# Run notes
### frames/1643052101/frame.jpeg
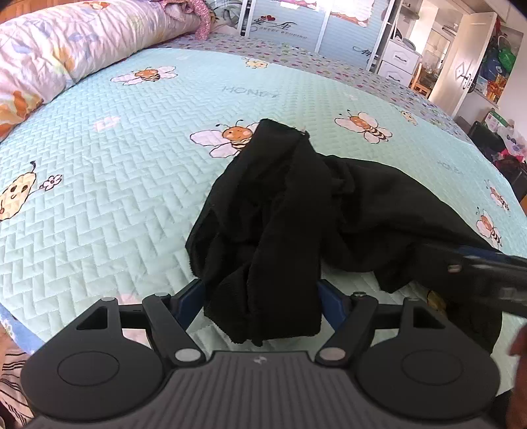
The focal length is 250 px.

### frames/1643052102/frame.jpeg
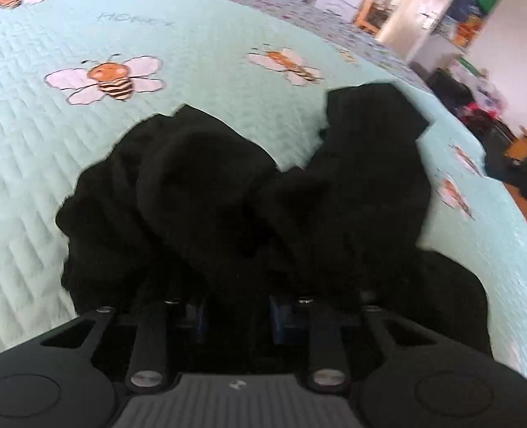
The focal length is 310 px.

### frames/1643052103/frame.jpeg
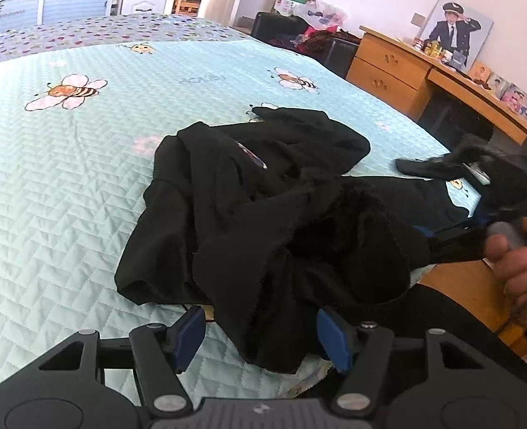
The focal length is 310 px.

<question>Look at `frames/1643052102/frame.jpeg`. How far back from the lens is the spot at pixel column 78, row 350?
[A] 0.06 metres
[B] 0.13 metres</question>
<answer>[A] 0.06 metres</answer>
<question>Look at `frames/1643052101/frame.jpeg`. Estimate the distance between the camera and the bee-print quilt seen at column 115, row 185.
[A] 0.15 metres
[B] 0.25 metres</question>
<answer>[B] 0.25 metres</answer>
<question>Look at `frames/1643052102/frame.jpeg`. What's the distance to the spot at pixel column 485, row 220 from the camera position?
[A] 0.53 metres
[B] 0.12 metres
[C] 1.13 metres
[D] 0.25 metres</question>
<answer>[A] 0.53 metres</answer>
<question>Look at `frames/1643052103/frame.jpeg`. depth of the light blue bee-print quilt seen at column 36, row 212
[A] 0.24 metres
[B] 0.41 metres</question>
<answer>[A] 0.24 metres</answer>
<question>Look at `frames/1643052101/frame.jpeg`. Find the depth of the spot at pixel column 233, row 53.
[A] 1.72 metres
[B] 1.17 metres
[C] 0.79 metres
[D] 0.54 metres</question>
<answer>[C] 0.79 metres</answer>
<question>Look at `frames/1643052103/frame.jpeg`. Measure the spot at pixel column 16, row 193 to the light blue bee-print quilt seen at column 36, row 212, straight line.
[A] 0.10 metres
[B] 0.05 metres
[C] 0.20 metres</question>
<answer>[B] 0.05 metres</answer>
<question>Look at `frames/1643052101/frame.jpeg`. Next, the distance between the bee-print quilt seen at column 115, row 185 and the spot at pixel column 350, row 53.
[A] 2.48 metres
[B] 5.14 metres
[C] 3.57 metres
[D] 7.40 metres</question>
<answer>[A] 2.48 metres</answer>
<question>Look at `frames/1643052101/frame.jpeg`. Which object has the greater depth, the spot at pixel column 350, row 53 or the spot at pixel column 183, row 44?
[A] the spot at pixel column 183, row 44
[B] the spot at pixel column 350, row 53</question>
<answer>[B] the spot at pixel column 350, row 53</answer>
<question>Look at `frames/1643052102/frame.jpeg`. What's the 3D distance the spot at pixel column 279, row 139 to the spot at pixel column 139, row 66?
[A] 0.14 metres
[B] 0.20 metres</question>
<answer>[B] 0.20 metres</answer>
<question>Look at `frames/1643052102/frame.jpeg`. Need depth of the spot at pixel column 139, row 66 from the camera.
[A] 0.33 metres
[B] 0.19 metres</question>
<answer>[A] 0.33 metres</answer>
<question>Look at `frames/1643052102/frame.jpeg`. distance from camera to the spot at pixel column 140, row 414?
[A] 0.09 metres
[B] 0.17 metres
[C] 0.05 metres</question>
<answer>[C] 0.05 metres</answer>
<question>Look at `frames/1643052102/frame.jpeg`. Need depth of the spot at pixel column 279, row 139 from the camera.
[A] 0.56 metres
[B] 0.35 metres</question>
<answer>[B] 0.35 metres</answer>
